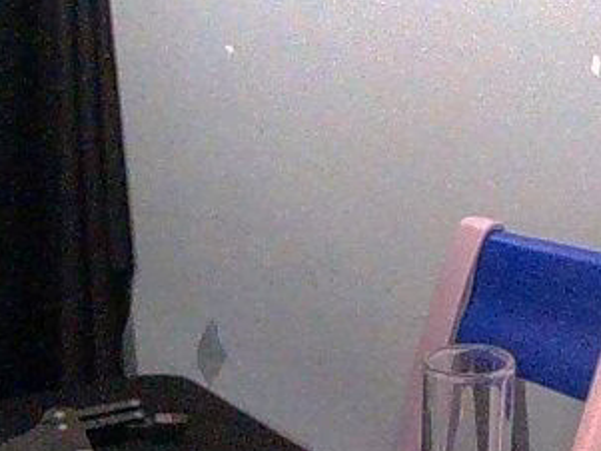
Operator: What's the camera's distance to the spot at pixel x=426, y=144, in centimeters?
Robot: about 60.2cm
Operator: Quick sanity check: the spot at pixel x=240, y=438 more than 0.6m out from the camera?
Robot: yes
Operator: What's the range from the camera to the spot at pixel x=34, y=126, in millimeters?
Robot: about 1032mm
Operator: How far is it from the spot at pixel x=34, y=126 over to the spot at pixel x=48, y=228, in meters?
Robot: about 0.124m
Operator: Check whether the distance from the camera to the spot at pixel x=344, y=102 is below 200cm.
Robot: yes
